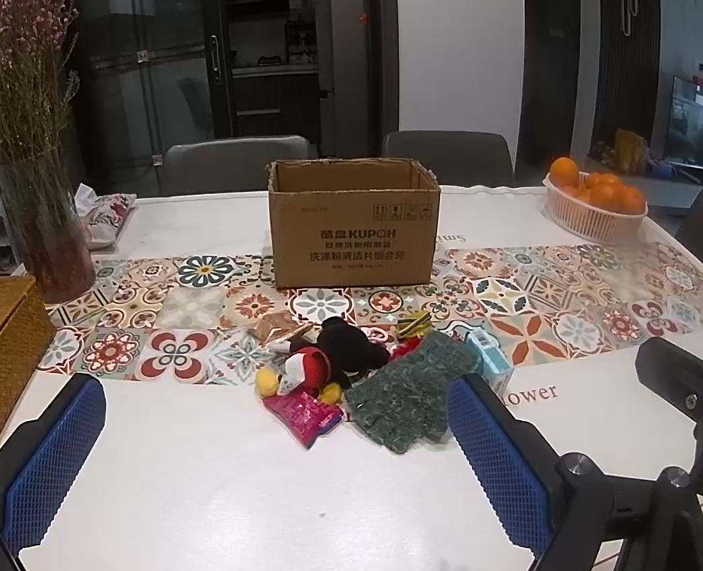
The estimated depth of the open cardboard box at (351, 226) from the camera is 56.2 cm.
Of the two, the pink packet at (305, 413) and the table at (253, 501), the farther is the pink packet.
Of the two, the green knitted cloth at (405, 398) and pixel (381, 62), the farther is pixel (381, 62).
